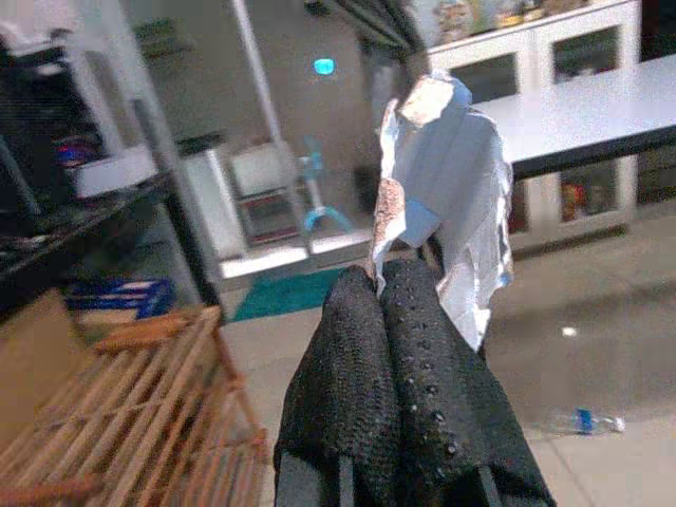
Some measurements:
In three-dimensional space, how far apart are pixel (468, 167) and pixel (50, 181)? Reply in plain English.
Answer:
The distance of pixel (468, 167) from pixel (50, 181) is about 107.8 cm.
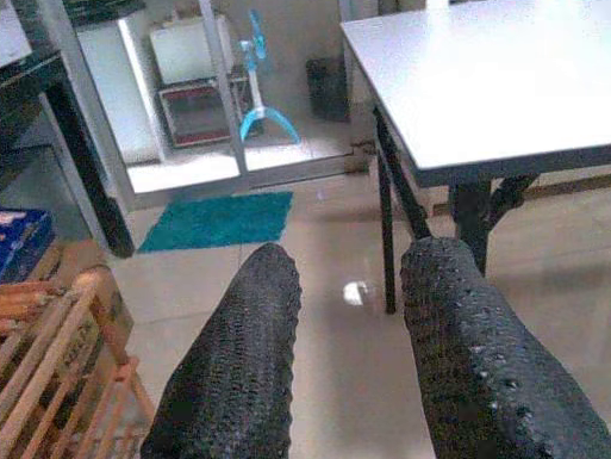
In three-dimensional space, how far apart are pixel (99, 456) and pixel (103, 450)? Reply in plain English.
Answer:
The distance of pixel (99, 456) from pixel (103, 450) is about 1.1 cm.
